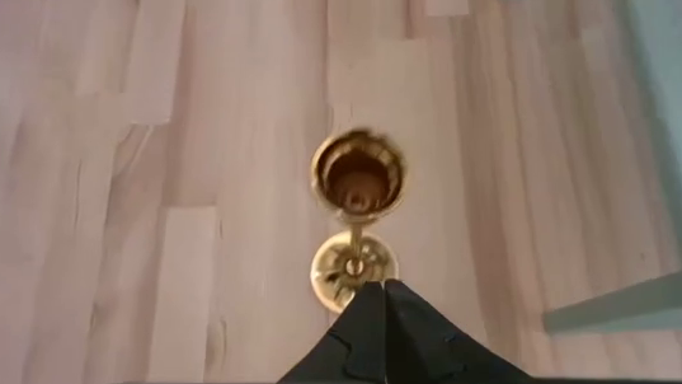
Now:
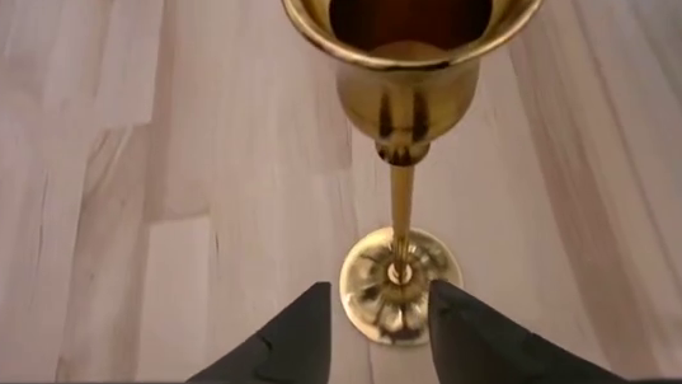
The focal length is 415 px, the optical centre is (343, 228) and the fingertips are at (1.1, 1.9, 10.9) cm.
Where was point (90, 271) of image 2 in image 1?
[118, 241]
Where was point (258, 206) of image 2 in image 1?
[254, 202]
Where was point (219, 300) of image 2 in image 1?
[220, 274]
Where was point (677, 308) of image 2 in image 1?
[538, 304]
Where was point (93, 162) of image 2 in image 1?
[120, 151]
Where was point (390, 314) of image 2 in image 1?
[346, 294]
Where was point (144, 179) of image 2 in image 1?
[163, 171]
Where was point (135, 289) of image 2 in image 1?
[154, 259]
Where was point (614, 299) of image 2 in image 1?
[499, 296]
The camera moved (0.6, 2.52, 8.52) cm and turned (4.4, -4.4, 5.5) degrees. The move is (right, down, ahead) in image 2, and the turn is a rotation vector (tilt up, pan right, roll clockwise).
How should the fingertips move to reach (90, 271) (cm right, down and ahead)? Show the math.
In image 1: (118, 241)
Lens distortion: small
Without the rotation = (118, 241) rotated by (-4.4, 4.4, -5.5) degrees = (160, 291)
Shift in x = 160 − 90 = 70 px
Pixels from centre = 160 − 343 = -183 px
Depth = (focal length × move right − pixels from centre × move ahead) ÷ shift = (415 × 0.6 − (-183) × 8.52) ÷ 70 = (249 − (-1559.16)) ÷ 70 = 1808.16 ÷ 70 = 25.8 cm
Right of the camera ≈ -15.9 cm
Down from the camera ≈ 2.7 cm
From the fingertips = (right, down, depth) − fingertips = (-15.9, 2.7, 25.8) − (1.1, 1.9, 10.9) = (-17.0, 0.8, 14.9) cm
If I closed now, would that point be between the fingertips? no
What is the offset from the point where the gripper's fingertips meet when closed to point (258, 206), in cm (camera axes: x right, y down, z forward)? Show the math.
In image 1: (254, 202)
Lens distortion: small
Without the rotation = (254, 202) rotated by (-4.4, 4.4, -5.5) degrees = (286, 241)
Shift in y = 241 − 206 = 35 px
Pixels from centre = 241 − 228 = 13 px
Depth = (focal length × move down − pixels from centre × move ahead) ÷ shift = (415 × 2.52 − 13 × 8.52) ÷ 35 = (1045.8 − 110.76) ÷ 35 = 935.04 ÷ 35 = 26.7 cm
Right of the camera = (x − centre x) × depth ÷ focal length = (258 − 343) × 26.7 ÷ 415 = -5.5 cm
Down from the camera = (y − centre y) × depth ÷ focal length = (206 − 228) × 26.7 ÷ 415 = -1.4 cm
From the fingertips = (right, down, depth) − fingertips = (-5.5, -1.4, 26.7) − (1.1, 1.9, 10.9) = (-6.6, -3.3, 15.8) cm
If I closed now, would that point be between the fingertips? no
